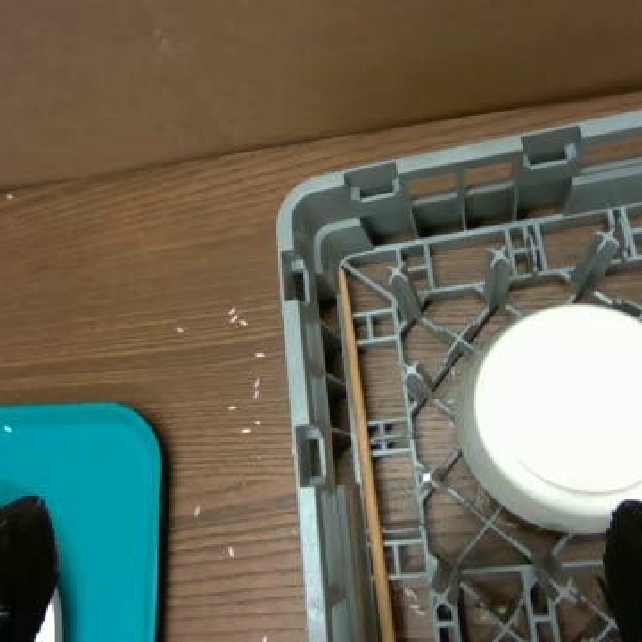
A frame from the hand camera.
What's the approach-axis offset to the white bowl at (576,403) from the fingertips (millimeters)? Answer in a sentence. Along the gripper's pointing direction, the white bowl at (576,403) lies ahead of the fingertips by 154 mm.
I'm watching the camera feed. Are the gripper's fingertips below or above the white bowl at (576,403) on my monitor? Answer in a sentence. In the picture, the gripper's fingertips are below the white bowl at (576,403).
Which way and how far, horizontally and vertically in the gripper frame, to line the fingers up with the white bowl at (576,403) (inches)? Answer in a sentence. To center the white bowl at (576,403) on the tool axis, the gripper moves 4.5 in to the right and 2.9 in down.
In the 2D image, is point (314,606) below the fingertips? Yes.
